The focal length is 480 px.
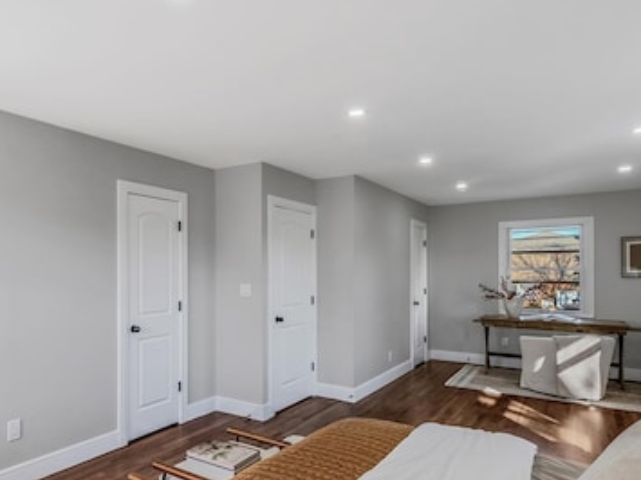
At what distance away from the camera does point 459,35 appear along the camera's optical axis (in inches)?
91.6

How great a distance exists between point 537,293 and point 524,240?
752mm

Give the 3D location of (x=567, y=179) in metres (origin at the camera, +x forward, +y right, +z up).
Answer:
(6.01, 2.61, 0.63)

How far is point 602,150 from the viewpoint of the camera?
15.3ft

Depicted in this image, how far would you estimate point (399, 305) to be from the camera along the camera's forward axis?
6.49 meters

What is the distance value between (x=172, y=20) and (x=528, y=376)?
546 cm

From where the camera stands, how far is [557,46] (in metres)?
2.52

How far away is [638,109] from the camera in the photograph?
356 cm

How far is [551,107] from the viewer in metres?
3.42

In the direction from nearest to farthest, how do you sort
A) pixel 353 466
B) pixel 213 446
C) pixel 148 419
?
pixel 353 466 → pixel 213 446 → pixel 148 419

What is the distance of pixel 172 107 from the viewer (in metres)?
2.91

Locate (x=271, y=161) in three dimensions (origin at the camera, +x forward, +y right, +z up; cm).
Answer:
(446, -49, 71)

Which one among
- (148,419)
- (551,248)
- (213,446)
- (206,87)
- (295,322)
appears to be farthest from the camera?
(551,248)

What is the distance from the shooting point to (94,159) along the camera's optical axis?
334 cm

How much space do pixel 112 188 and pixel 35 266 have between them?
2.91 ft

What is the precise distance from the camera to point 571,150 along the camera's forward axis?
4.61 m

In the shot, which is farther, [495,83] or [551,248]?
[551,248]

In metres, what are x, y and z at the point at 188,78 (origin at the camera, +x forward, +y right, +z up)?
(2.53, -0.72, 0.86)

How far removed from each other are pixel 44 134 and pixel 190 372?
93.1 inches

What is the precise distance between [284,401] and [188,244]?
71.8 inches

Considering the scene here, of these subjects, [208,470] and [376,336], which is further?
[376,336]

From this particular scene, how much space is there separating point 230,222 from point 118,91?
2.09 m

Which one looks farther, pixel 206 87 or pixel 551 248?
pixel 551 248
